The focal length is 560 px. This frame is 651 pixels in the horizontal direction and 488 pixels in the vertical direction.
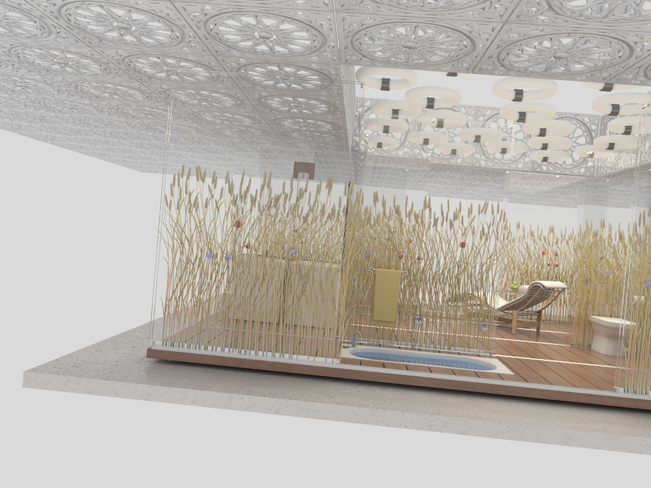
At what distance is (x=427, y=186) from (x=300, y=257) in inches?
77.3

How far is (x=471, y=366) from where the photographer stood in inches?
231

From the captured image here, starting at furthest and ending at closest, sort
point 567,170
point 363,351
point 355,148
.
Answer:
point 567,170, point 363,351, point 355,148

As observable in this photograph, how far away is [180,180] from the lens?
5.27 m

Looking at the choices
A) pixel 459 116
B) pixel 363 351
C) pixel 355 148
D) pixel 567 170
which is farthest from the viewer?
pixel 567 170

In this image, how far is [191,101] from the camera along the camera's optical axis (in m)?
5.25

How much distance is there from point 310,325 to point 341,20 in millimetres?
2625

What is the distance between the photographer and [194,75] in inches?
207

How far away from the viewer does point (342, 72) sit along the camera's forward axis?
19.6 feet

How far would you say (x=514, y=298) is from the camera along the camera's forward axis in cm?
1000

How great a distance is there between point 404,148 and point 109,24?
3258 millimetres

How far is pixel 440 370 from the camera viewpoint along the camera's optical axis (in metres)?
5.36

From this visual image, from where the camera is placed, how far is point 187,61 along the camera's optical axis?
5657mm

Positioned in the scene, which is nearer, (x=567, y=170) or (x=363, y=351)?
(x=363, y=351)

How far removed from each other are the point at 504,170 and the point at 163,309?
3942mm

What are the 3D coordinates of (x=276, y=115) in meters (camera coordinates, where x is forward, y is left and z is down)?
(5.20, 0.45, -1.18)

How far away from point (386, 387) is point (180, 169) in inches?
109

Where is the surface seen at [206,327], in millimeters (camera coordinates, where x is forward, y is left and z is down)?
(5263, 1107, 780)

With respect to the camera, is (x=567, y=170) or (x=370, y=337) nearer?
(x=370, y=337)

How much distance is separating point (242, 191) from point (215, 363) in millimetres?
1624

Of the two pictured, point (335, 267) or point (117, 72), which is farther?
point (117, 72)

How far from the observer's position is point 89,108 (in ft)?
28.2

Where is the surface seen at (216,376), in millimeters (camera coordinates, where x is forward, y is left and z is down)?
(5048, 976, 1187)
